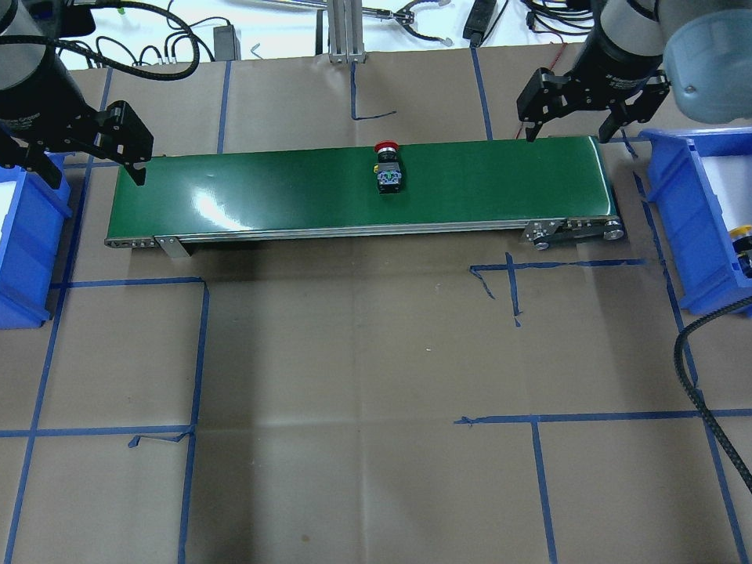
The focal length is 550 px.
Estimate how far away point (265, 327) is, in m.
0.86
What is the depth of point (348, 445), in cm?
77.4
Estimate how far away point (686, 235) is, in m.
0.82
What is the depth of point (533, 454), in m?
0.76
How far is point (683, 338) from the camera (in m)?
0.82
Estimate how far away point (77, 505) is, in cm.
76.6
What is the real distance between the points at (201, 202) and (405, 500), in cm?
54.0
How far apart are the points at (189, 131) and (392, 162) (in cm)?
41.4
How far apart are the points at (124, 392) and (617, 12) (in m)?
0.78
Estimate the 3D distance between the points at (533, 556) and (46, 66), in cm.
76.0
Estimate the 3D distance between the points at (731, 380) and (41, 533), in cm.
99.1
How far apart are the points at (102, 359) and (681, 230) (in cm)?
91.4
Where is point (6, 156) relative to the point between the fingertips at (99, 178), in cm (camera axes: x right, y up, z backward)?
-6.2, 1.0, 6.0
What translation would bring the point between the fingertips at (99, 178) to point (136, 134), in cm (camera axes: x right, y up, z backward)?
6.8, 2.7, 7.4
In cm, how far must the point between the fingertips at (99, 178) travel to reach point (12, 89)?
15.7
